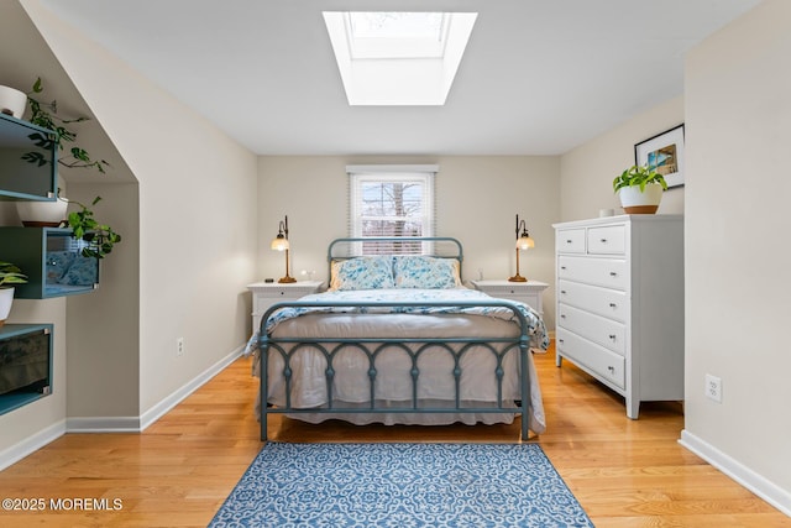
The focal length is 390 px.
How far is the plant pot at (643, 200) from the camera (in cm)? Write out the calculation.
Endpoints: (617, 194), (663, 192)
Real size ≈ 30.9 cm
Apparent size = sqrt((663 - 617)^2 + (194 - 192)^2) = 46 px
Depth = focal length * real size / apparent size = 390 * 30.9 / 46 = 262.0 cm
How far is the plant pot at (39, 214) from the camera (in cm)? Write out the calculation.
Endpoints: (18, 215), (67, 210)
Real size ≈ 24.7 cm
Apparent size = sqrt((67 - 18)^2 + (215 - 210)^2) = 49 px
Depth = focal length * real size / apparent size = 390 * 24.7 / 49 = 196.6 cm
